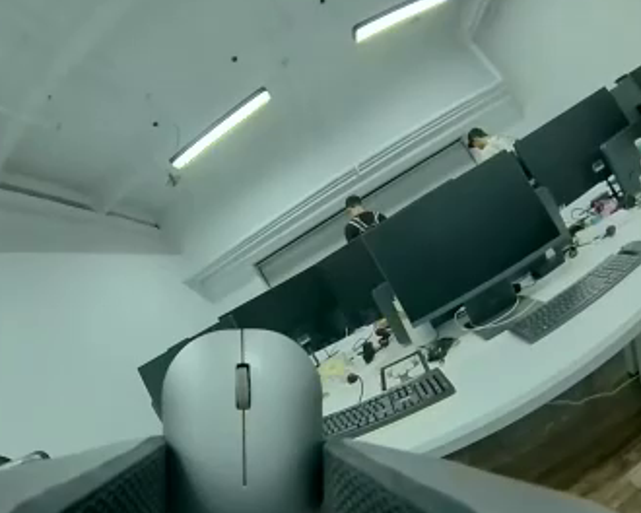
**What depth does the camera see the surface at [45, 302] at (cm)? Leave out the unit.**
164

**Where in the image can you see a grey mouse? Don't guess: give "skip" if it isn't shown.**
[241, 447]

